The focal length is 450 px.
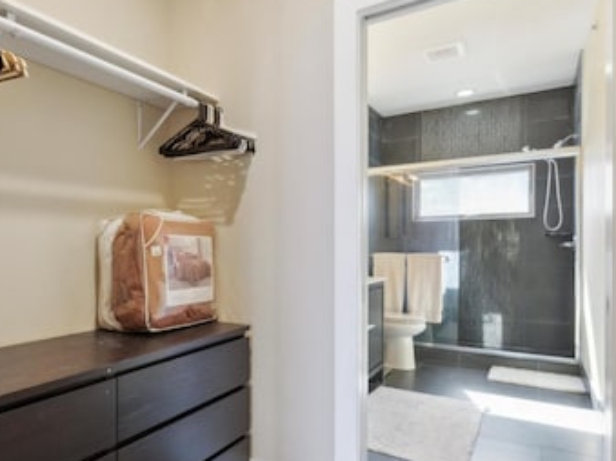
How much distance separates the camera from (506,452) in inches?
105

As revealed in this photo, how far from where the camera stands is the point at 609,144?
168cm

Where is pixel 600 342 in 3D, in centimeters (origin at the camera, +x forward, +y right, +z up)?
(304, 161, -65)

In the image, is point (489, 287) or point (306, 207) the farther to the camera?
point (489, 287)

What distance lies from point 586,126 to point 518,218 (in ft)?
3.32

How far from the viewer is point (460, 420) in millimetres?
3073

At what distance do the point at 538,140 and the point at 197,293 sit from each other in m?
3.53

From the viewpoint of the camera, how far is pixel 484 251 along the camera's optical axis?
452cm

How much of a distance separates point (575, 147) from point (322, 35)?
2.89 meters

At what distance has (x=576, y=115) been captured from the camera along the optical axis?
165 inches

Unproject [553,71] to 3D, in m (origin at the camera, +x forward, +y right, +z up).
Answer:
(4.09, 1.80, 1.21)

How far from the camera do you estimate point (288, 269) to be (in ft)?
6.57

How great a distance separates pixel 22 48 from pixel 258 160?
3.41 ft

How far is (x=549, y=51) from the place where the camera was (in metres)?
3.74

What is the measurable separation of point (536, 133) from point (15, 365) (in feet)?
14.2

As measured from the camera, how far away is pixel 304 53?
2009mm

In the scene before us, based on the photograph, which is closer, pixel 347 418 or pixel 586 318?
pixel 347 418

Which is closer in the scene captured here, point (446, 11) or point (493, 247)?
point (446, 11)

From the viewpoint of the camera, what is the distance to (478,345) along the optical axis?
14.5ft

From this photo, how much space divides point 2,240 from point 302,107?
1307mm

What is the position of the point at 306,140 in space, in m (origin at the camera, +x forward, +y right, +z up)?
(1.99, -0.03, 0.38)

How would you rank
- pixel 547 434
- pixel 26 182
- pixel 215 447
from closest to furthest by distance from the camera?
1. pixel 26 182
2. pixel 215 447
3. pixel 547 434

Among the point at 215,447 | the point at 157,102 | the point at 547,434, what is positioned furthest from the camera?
the point at 547,434
